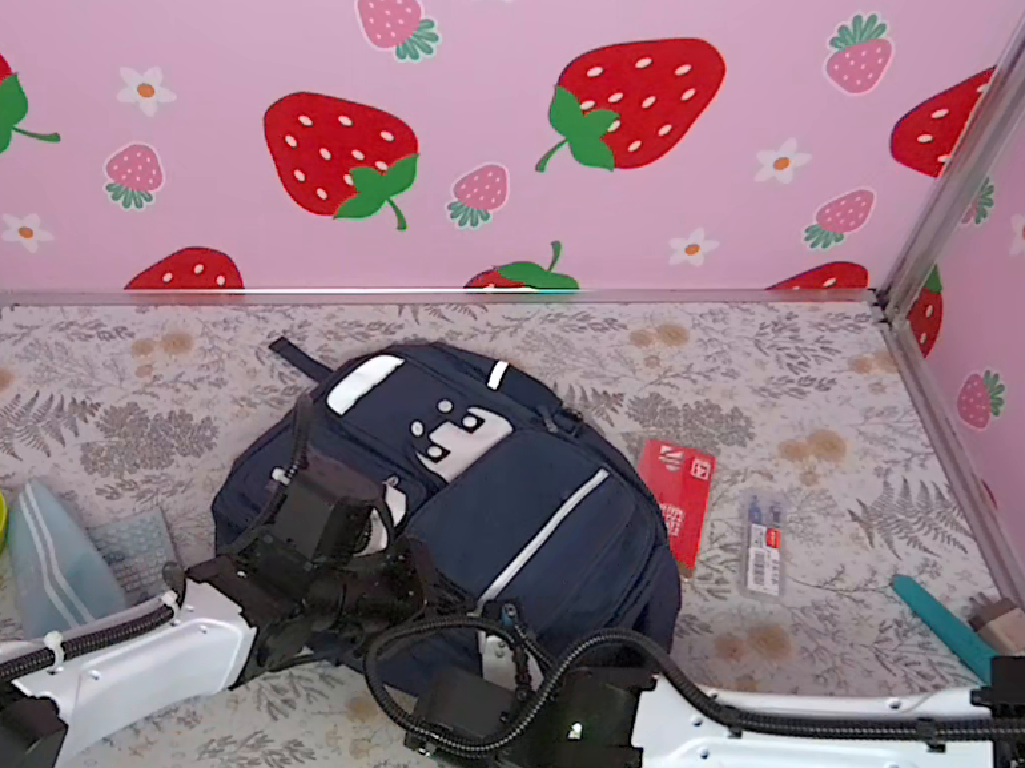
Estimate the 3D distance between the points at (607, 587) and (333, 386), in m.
0.362
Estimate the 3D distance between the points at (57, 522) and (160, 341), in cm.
31.0
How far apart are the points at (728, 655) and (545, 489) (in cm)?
23.6
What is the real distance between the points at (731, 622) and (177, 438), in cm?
62.2
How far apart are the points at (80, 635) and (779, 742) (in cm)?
37.8
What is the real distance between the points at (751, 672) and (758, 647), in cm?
2.9
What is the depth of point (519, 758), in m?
0.609
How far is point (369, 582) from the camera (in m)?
0.758
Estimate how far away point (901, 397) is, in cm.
115.4
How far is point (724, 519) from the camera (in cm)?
103.7
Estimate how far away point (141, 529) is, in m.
1.011
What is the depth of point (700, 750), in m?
0.527
